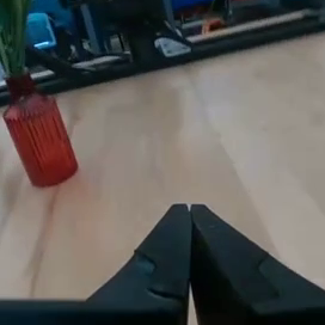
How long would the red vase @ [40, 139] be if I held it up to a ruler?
123 millimeters.
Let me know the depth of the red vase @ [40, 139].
411 millimeters.
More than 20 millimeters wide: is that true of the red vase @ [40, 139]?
Yes.
